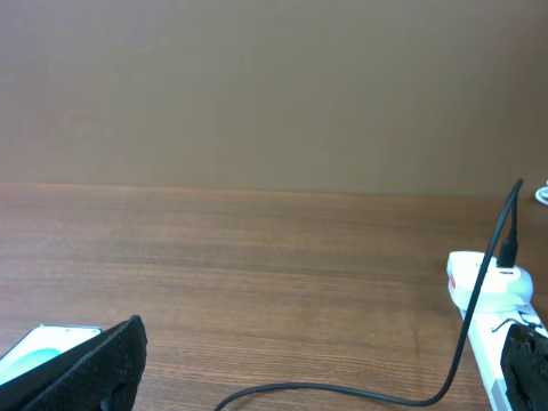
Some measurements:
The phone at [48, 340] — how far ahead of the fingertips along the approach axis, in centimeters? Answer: 17.2 centimeters
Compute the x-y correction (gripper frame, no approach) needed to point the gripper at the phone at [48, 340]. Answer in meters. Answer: left by 0.246 meters / down by 0.174 meters
